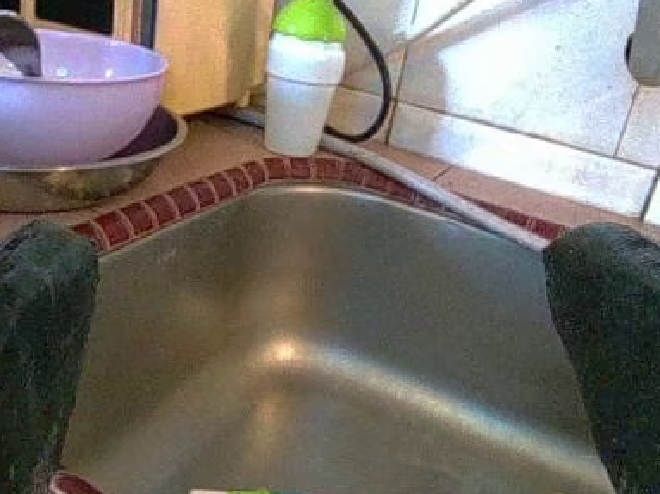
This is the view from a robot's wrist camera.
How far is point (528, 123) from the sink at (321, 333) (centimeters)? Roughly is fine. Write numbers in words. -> Twenty-one centimetres.
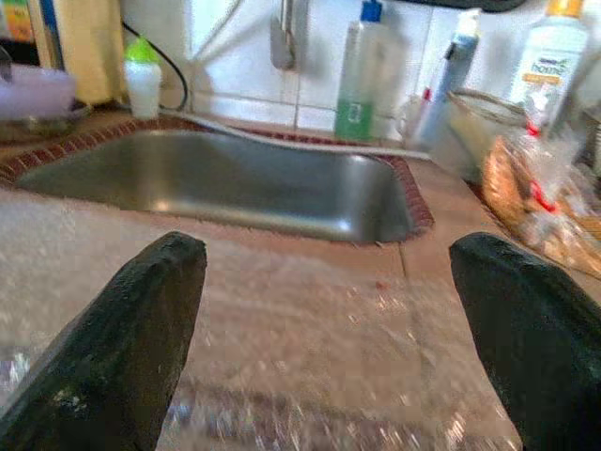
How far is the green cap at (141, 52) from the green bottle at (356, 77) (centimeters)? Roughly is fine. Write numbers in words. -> Thirty-two centimetres.
